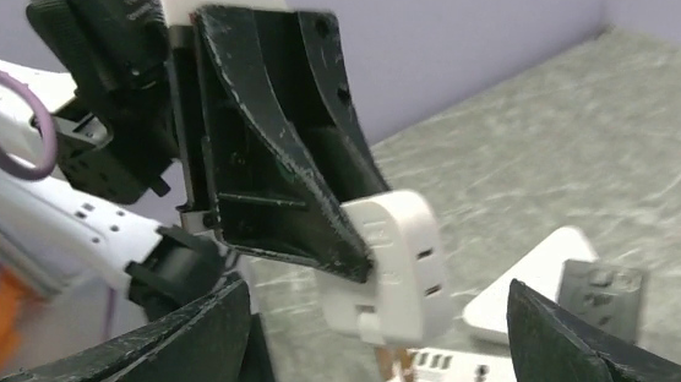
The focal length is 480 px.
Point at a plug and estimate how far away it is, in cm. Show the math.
Position in the image: (401, 309)
Edges: (369, 197), (393, 347)
Apparent span = sqrt((393 - 369)**2 + (347 - 197)**2) = 152 px
Actual span ~ 5.5 cm
Distance from the camera = focal length * actual span / apparent span = 480 * 5.5 / 152 = 17.4 cm
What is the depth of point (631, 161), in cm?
57.2
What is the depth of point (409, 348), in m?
0.173
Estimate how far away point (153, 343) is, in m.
0.095
